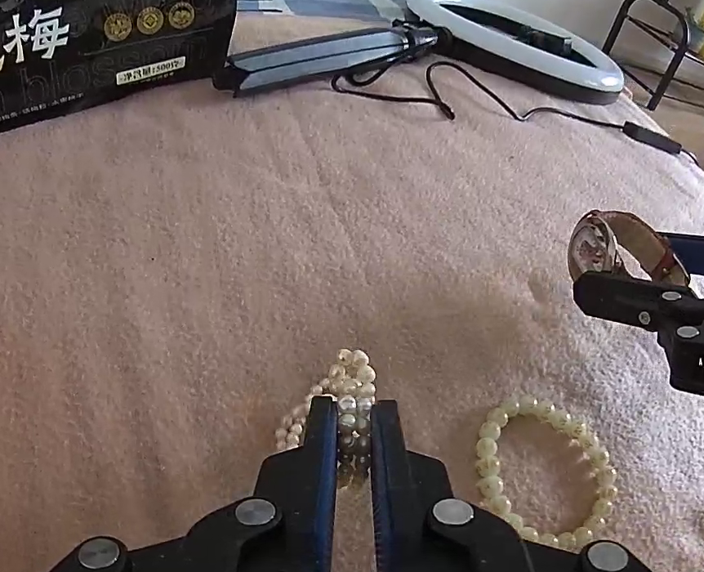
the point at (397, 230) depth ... 9.3 inches
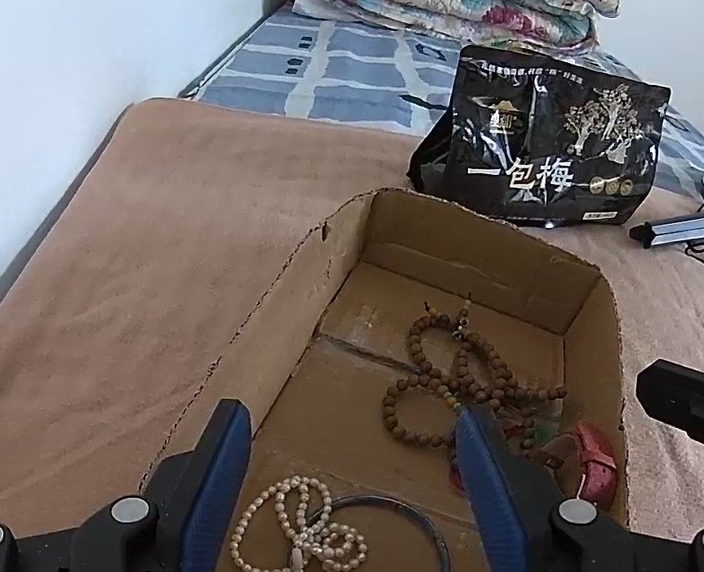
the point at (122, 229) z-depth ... 13.5 inches
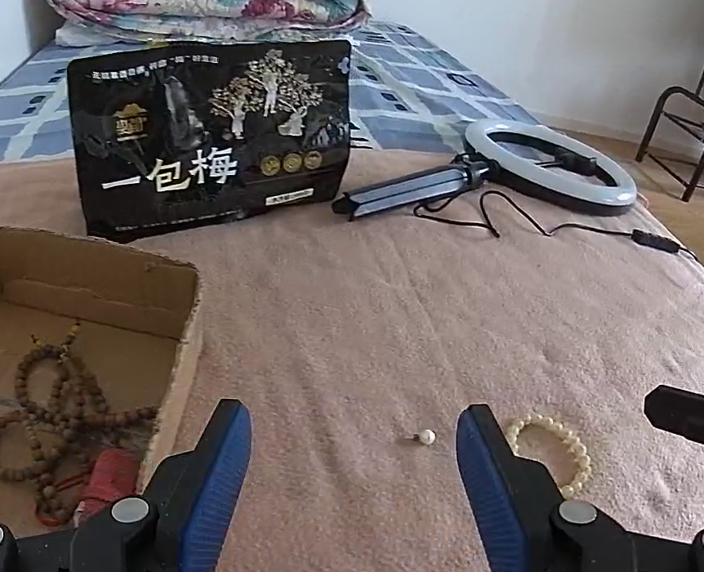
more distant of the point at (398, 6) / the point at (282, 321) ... The point at (398, 6)
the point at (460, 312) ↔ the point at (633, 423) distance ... 6.1 inches
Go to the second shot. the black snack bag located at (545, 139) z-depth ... 15.2 inches
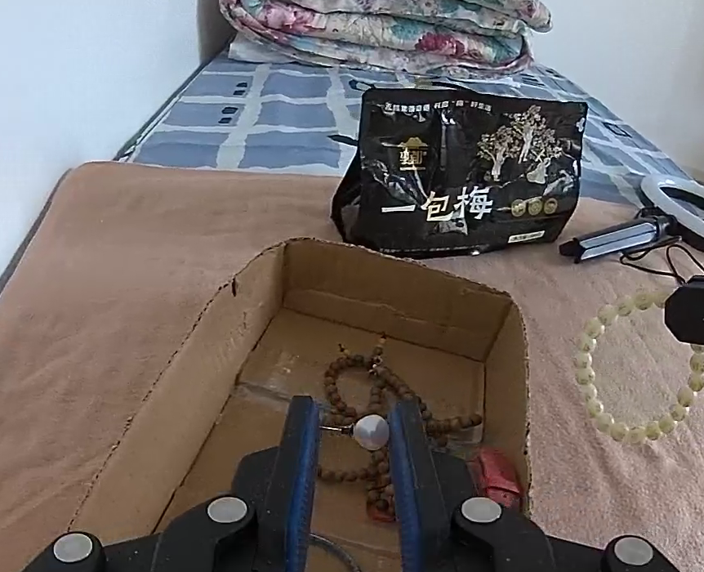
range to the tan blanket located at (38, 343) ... 12.0 inches
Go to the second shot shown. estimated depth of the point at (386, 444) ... 9.6 inches
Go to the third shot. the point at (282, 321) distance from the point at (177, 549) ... 10.6 inches
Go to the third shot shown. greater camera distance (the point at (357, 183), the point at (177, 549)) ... The point at (357, 183)
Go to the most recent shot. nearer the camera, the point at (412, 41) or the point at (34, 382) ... The point at (34, 382)
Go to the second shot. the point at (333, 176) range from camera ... 17.2 inches
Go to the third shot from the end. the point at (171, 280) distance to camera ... 12.3 inches
